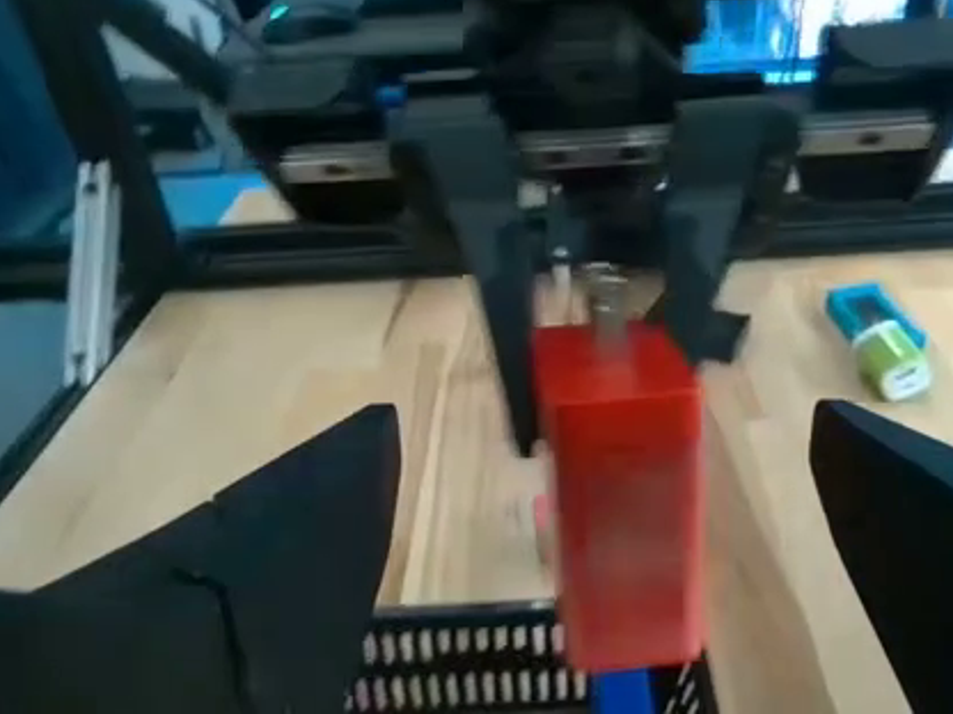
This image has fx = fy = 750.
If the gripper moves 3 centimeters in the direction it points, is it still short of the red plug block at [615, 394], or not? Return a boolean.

False

